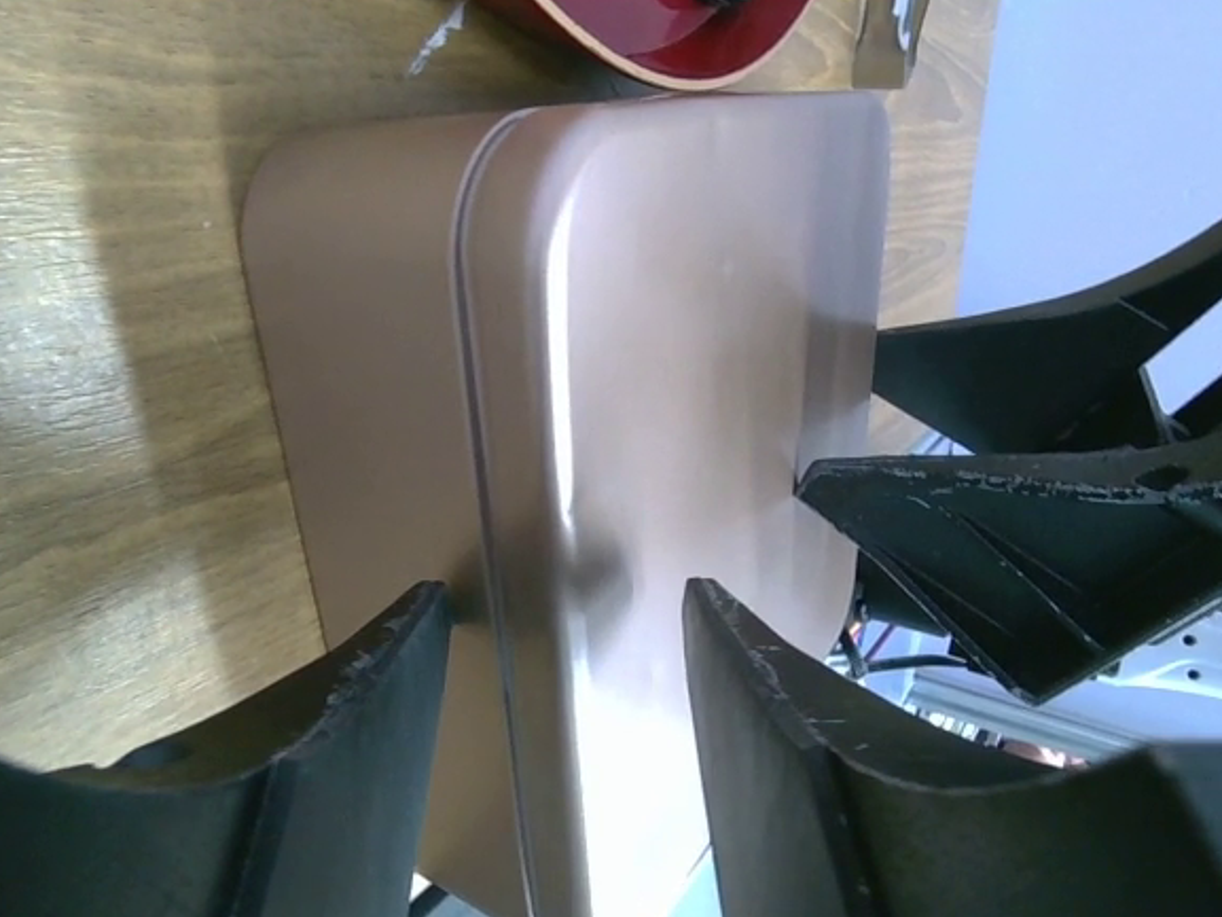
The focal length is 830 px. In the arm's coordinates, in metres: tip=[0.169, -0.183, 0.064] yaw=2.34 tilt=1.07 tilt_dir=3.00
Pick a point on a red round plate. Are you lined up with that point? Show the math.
Red round plate: pixel (657, 32)
Where the gripper would land if it went straight down: (562, 598)
Gap right in the picture ≈ 0.127 m
Gap up in the picture ≈ 0.118 m
Picture right, in the arm's axes = (cos(yaw), sin(yaw)) = (cos(2.34), sin(2.34)) = (-0.696, 0.718)
Picture up, in the arm's axes = (-sin(yaw), cos(yaw)) = (-0.718, -0.696)
Move = gap right × picture right + gap up × picture up = 0.127 × (-0.696, 0.718) + 0.118 × (-0.718, -0.696) = (-0.173, 0.009) m
Goal = tip + move = (0.169, -0.183) + (-0.173, 0.009) = (-0.004, -0.174) m
Length of the move = √((-0.173)² + 0.009²) = 0.173 m
Lined up (within 0.02 m)? 0.173 ≥ 0.02, so no
